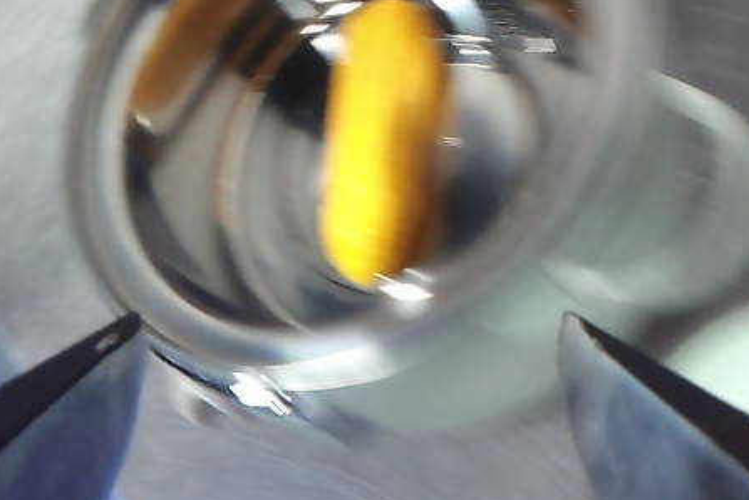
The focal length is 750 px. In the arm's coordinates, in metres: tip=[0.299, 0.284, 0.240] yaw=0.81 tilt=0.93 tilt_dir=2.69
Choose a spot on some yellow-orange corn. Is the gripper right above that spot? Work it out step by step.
Yellow-orange corn: pixel (384, 138)
Spot straight below the gripper: (558, 489)
Error right in the image ~ -0.039 m
Error up in the image ~ 0.125 m
Image right, in the arm's axes = (cos(yaw), sin(yaw)) = (cos(0.81), sin(0.81)) = (0.689, 0.724)
Image up, in the arm's axes = (-sin(yaw), cos(yaw)) = (-0.724, 0.689)
Move = error right * image right + error up * image up = -0.039 * (0.689, 0.724) + 0.125 * (-0.724, 0.689) = (-0.117, 0.058) m
Goal = tip + move = (0.299, 0.284) + (-0.117, 0.058) = (0.182, 0.342) m
Distance to move = sqrt((-0.117)**2 + 0.058**2) = 0.131 m
Lined up (within 0.02 m)? 0.131 >= 0.02, so no
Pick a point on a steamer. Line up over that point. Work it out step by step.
Steamer: pixel (121, 121)
Spot straight below the gripper: (558, 489)
Error right in the image ~ -0.145 m
Error up in the image ~ 0.138 m
Image right, in the arm's axes = (cos(yaw), sin(yaw)) = (cos(0.81), sin(0.81)) = (0.689, 0.724)
Image up, in the arm's axes = (-sin(yaw), cos(yaw)) = (-0.724, 0.689)
Move = error right * image right + error up * image up = -0.145 * (0.689, 0.724) + 0.138 * (-0.724, 0.689) = (-0.200, -0.010) m
Goal = tip + move = (0.299, 0.284) + (-0.200, -0.010) = (0.099, 0.274) m
Distance to move = sqrt((-0.200)**2 + (-0.010)**2) = 0.200 m
Lined up already (within 0.02 m)? 0.200 >= 0.02, so no
